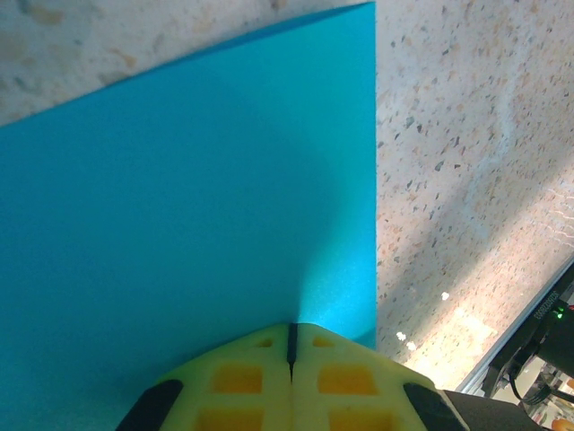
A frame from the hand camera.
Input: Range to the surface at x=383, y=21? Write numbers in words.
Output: three inches
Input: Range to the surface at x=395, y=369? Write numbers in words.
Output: three inches
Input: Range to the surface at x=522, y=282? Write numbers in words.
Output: ten inches
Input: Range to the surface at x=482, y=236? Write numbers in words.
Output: six inches
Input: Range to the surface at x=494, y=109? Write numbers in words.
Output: five inches
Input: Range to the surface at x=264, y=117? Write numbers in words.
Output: two inches
